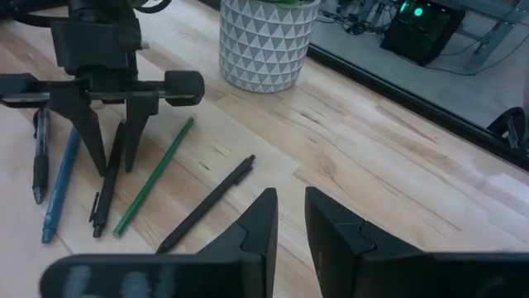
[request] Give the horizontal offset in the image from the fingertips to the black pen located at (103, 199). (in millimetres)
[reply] Estimate: 162 mm left.
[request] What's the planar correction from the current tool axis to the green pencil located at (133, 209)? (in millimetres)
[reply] Move the gripper 135 mm left and 85 mm down.
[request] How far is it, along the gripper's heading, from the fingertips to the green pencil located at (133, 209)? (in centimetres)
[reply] Approx. 11.9 cm.
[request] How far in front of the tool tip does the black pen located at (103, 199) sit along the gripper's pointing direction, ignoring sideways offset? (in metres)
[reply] 0.121 m along the approach axis.
